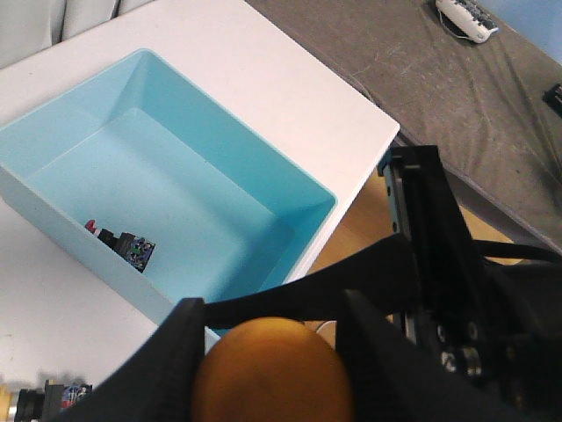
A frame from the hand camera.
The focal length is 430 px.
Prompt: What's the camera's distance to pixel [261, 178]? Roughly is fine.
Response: 0.58 metres or so.

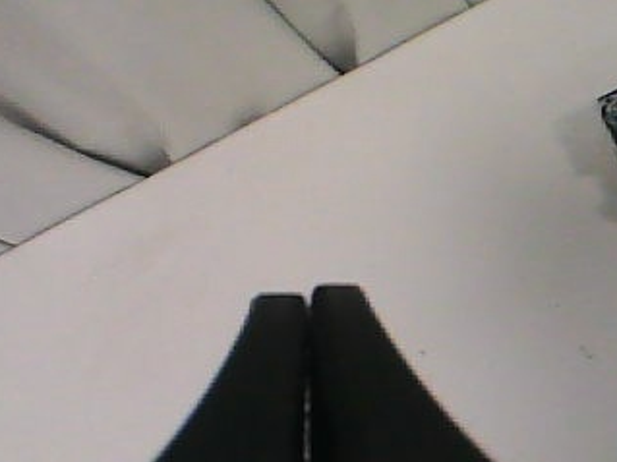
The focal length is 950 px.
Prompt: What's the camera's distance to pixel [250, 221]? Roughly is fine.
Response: 0.65 metres or so.

